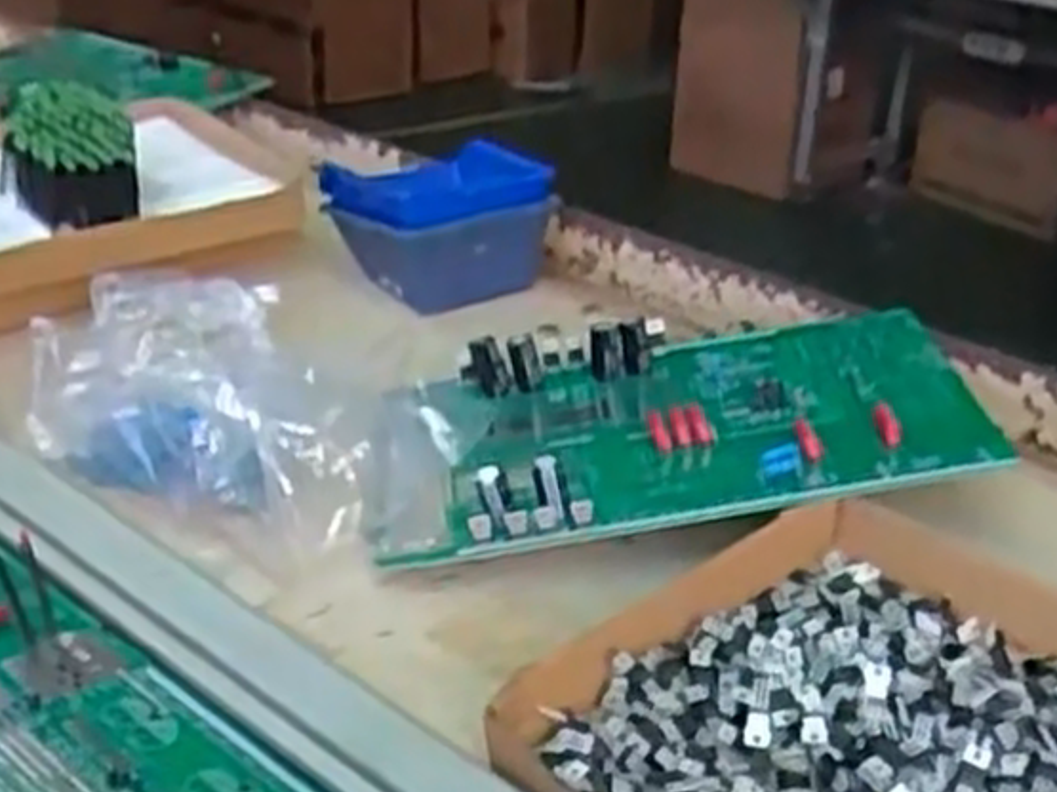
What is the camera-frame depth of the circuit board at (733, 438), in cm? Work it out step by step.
Edge pixels: (371, 530), (1000, 425)
True size across the line of sight ≈ 33.2 cm
Size in the image = √((1000 − 371)² + (530 − 425)²) = 638 px
Focal length ≈ 1410 px
Distance = focal length × true size / size in the image = 1410 × 33.2 / 638 = 73.4 cm
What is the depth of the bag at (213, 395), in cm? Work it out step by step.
Edge pixels: (32, 338), (447, 475)
True size across the line of sight ≈ 23.2 cm
Size in the image = √((447 − 32)² + (475 − 338)²) = 437 px
Distance = focal length × true size / size in the image = 1410 × 23.2 / 437 = 74.9 cm
